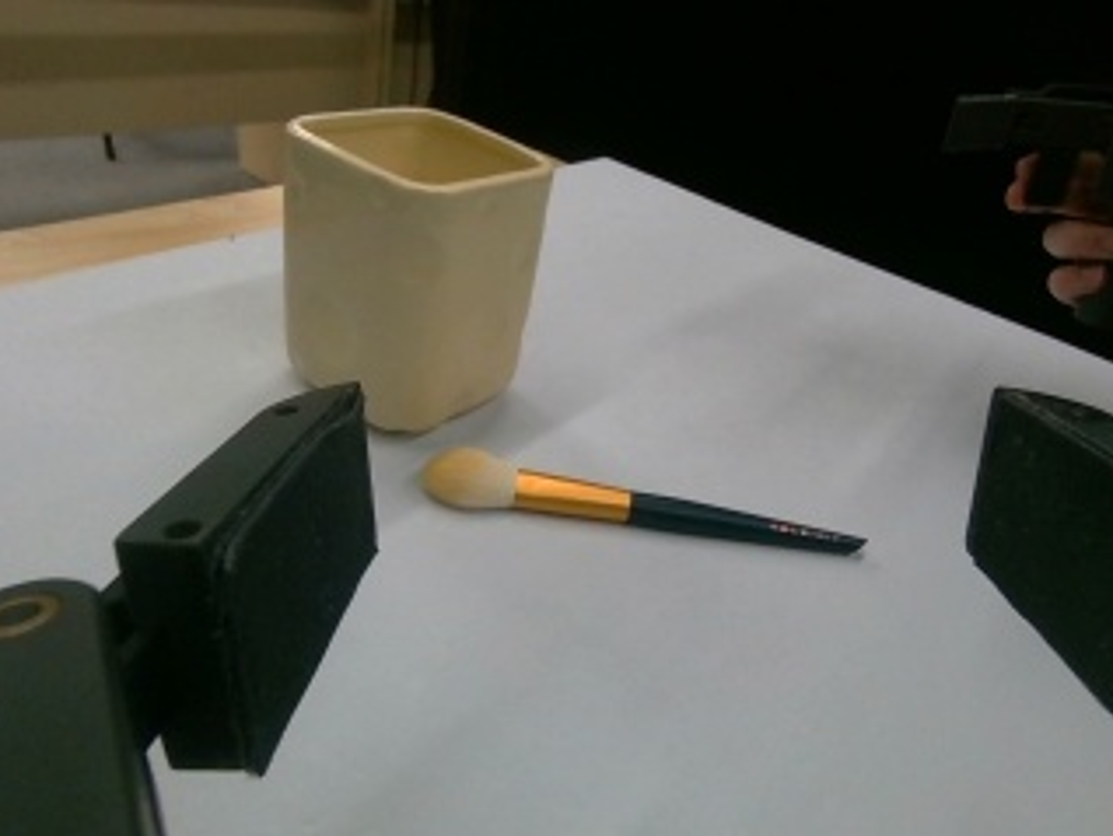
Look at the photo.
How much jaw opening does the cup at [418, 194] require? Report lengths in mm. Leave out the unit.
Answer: 99
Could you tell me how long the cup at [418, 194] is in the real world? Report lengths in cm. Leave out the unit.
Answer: 14.1
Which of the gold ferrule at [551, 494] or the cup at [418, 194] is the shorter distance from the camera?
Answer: cup
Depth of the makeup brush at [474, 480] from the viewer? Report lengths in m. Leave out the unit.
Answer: 0.291
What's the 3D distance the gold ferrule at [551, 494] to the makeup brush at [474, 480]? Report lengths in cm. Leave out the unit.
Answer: 3.1
